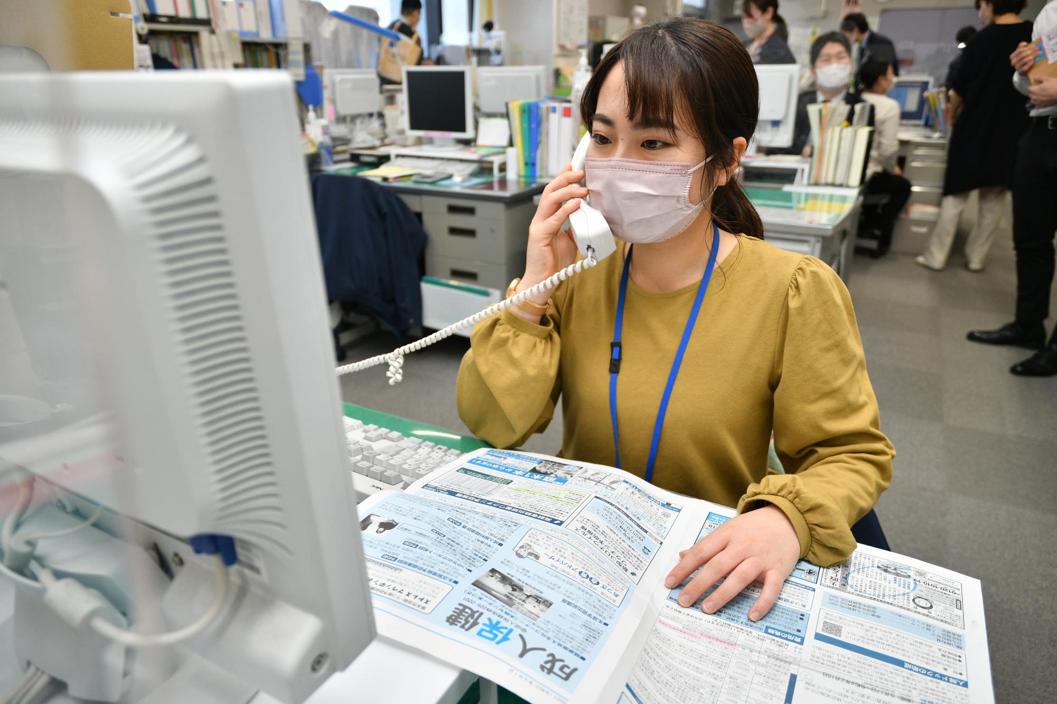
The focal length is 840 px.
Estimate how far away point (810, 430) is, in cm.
95.0
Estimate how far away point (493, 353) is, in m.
1.030
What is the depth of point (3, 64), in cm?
53.6
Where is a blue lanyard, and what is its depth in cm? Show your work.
Pixel: (674, 364)
Edge pixels: (617, 467), (712, 222)
Size in the image = √((712 − 617)² + (467 − 222)²) = 263 px
Real size ≈ 33.0 cm
Distance from the camera = focal length × real size ÷ size in the image = 840 × 33.0 ÷ 263 = 105.4 cm
